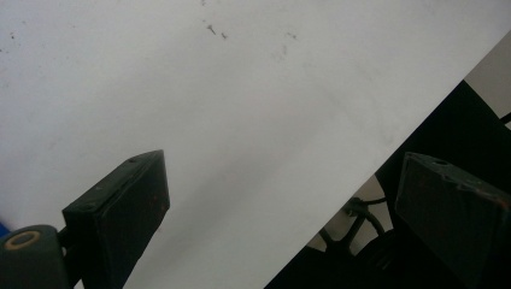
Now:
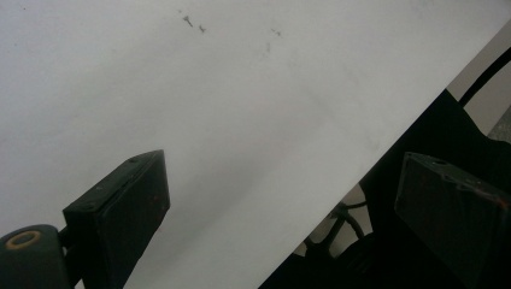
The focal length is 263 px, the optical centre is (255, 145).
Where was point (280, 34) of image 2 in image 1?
[295, 37]
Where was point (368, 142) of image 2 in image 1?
[381, 137]
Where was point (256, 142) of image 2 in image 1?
[274, 138]
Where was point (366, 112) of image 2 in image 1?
[380, 108]
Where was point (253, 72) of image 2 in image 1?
[271, 74]
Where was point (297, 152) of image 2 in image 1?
[313, 147]
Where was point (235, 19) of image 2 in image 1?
[254, 26]
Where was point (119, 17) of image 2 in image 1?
[151, 29]
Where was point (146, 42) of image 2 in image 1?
[175, 50]
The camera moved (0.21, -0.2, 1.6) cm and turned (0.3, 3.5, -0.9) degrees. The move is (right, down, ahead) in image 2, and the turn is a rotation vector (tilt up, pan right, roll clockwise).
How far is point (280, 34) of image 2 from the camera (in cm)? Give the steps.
Match in image 1: (295, 37)
Lens distortion: small
Corrected for the turn = (295, 37) rotated by (-0.3, -3.5, 0.9) degrees = (280, 40)
Shift in y = 40 − 34 = 6 px, too small to triangulate
Depth by eye ≈ 19.4 cm
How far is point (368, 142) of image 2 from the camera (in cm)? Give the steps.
Match in image 1: (381, 137)
Lens distortion: small
Corrected for the turn = (381, 137) rotated by (-0.3, -3.5, 0.9) degrees = (362, 140)
Shift in x = 362 − 368 = -6 px, too small to triangulate
Depth by eye ≈ 21.9 cm
